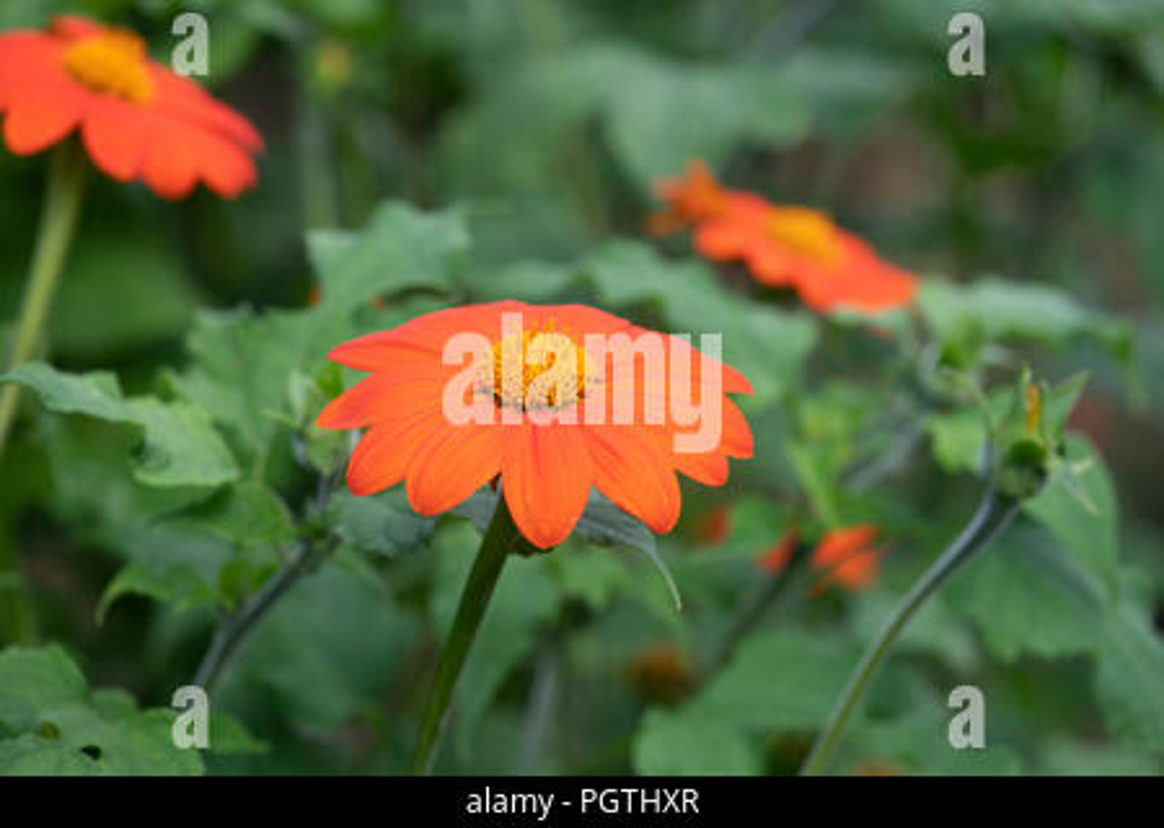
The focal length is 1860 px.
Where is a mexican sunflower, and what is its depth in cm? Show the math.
Location: (534, 415)
Opposite edges: (332, 404), (746, 425)
Span in pixels = √((746 - 332)² + (425 - 404)²) = 415 px
Real span ≈ 7.0 cm
Depth = focal length × real span / span in pixels = 1860 × 7.0 / 415 = 31.4 cm
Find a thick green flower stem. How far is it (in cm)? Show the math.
Location: (904, 614)
Opposite edges: (800, 772), (999, 495)
Span in pixels = √((999 - 800)² + (772 - 495)²) = 341 px
Real span ≈ 6.8 cm
Depth = focal length × real span / span in pixels = 1860 × 6.8 / 341 = 37.1 cm
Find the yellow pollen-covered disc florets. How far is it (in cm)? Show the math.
Location: (536, 371)
Opposite edges: (482, 379), (585, 366)
Span in pixels = √((585 - 482)² + (379 - 366)²) = 104 px
Real span ≈ 1.8 cm
Depth = focal length × real span / span in pixels = 1860 × 1.8 / 104 = 32.2 cm
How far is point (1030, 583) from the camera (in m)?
0.419
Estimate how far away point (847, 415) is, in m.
0.477
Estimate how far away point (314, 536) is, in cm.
35.4
